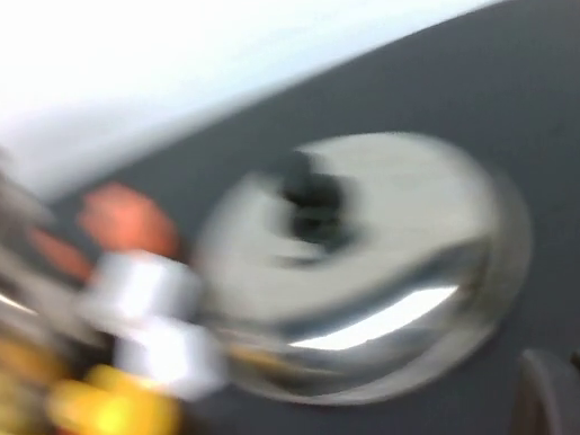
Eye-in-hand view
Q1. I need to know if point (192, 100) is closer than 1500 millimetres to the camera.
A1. Yep

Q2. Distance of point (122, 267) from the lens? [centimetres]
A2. 51.1 centimetres

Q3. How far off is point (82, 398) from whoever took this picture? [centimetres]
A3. 44.9 centimetres

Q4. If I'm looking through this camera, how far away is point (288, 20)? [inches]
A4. 24.7 inches

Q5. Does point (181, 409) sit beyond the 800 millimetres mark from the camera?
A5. Nope

